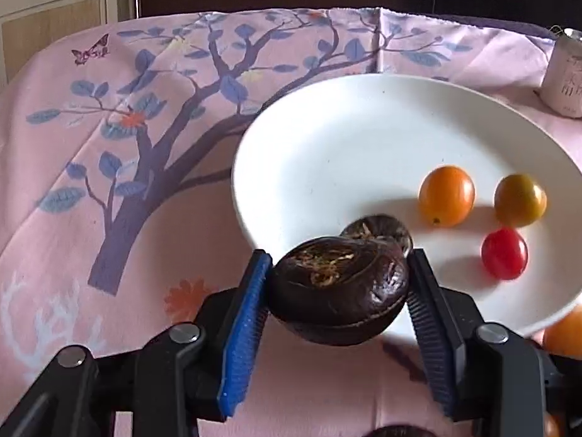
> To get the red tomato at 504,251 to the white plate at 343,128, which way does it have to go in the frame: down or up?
up
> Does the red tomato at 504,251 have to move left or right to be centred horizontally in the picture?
left
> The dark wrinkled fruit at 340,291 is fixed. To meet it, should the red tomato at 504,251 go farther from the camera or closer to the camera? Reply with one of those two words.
closer
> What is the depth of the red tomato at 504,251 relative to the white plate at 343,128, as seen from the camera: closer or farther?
closer
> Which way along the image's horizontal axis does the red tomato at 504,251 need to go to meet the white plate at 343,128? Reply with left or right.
left
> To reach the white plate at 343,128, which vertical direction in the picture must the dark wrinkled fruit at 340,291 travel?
up
